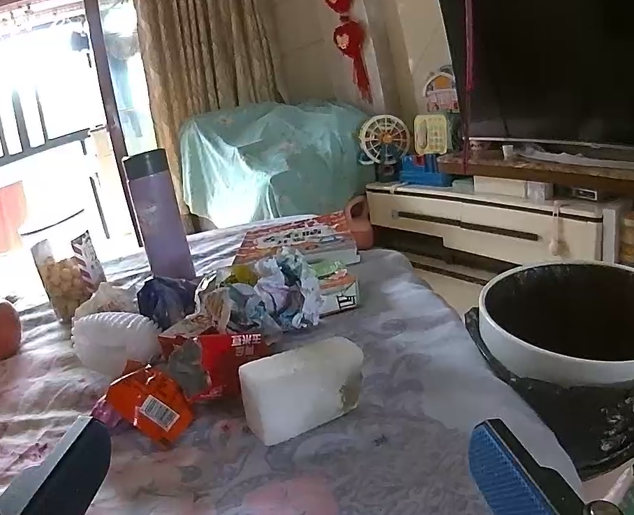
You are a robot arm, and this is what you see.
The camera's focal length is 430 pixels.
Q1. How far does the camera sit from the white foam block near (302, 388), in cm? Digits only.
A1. 24.9

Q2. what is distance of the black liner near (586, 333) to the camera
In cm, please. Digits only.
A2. 36.8

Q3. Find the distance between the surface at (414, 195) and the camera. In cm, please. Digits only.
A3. 171.5

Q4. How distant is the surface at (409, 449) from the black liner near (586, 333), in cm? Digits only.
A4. 26.2

